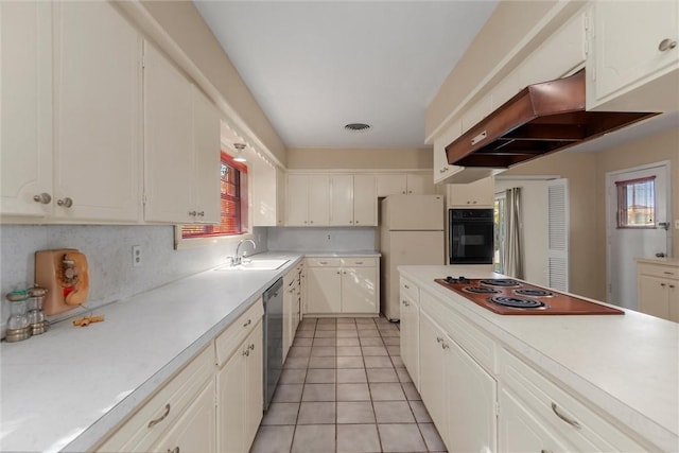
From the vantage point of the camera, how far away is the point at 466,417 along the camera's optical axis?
1342mm

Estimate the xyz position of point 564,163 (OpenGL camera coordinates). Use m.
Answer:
(3.54, 0.98, -4.49)

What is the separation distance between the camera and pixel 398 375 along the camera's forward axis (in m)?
2.56

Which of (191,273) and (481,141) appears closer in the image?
(481,141)

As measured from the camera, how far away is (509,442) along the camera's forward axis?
1027 mm

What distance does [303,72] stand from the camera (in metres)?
2.32

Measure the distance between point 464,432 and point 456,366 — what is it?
284 mm

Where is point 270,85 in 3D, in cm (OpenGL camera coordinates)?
(-61, 125, -252)

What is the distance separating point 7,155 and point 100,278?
32.7 inches

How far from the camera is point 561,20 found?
1.25 meters

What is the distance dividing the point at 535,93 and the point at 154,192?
1.64 m

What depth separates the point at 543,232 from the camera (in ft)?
14.9

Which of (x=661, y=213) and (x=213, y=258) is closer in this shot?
(x=213, y=258)

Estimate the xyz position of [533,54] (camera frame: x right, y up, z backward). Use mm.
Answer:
(986, 875, -1456)

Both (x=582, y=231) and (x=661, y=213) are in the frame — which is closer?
(x=661, y=213)

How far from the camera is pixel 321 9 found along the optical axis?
164 cm

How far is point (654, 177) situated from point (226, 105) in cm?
510

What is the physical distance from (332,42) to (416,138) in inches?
92.6

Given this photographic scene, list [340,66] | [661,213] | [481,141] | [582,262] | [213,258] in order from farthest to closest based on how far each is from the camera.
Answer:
[582,262], [661,213], [213,258], [340,66], [481,141]

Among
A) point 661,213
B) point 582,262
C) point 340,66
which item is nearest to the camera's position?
point 340,66

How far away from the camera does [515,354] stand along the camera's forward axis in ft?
3.30

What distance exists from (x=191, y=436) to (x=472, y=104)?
2.41 m

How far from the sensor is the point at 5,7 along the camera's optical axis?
2.34 ft
